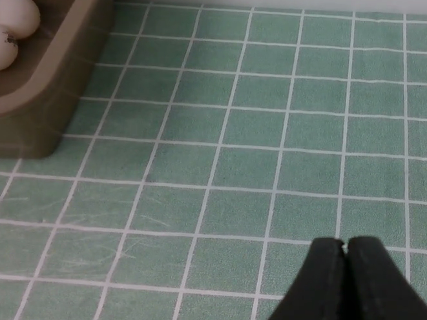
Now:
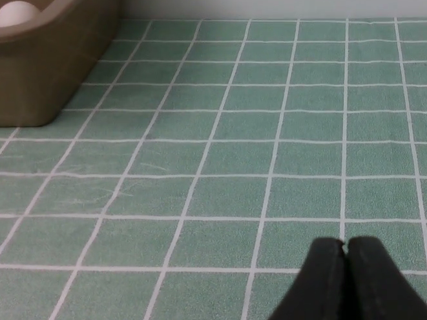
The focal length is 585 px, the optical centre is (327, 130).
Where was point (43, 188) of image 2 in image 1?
[50, 244]
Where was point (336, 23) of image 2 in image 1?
[342, 20]
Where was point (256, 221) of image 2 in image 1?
[251, 298]
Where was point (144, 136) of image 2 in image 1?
[144, 177]
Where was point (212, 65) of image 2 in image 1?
[212, 77]
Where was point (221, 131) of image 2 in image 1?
[219, 175]
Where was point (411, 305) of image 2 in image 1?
on the gripper
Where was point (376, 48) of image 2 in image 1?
[381, 61]
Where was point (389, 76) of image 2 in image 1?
[391, 104]
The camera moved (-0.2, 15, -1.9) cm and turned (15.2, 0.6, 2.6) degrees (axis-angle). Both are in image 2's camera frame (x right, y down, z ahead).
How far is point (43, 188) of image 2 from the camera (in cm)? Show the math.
Match in image 1: (50, 244)
Lens distortion: small
Corrected for the turn = (50, 244) rotated by (-15.2, -0.6, -2.6) degrees = (25, 434)
Shift in y = 434 - 188 = 246 px
Pixels from centre = 434 - 130 = 304 px
Depth = (focal length * move down - pixels from centre * move ahead) / shift = (585 * 15 - 304 * (-1.9)) / 246 = (8775 - (-577.6)) / 246 = 9352.6 / 246 = 38.0 cm
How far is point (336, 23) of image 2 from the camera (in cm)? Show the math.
Match in image 1: (342, 20)
Lens distortion: small
Corrected for the turn = (342, 20) rotated by (-15.2, -0.6, -2.6) degrees = (334, 176)
Shift in y = 176 - 23 = 153 px
Pixels from centre = 176 - 130 = 46 px
Depth = (focal length * move down - pixels from centre * move ahead) / shift = (585 * 15 - 46 * (-1.9)) / 153 = (8775 - (-87.4)) / 153 = 8862.4 / 153 = 57.9 cm
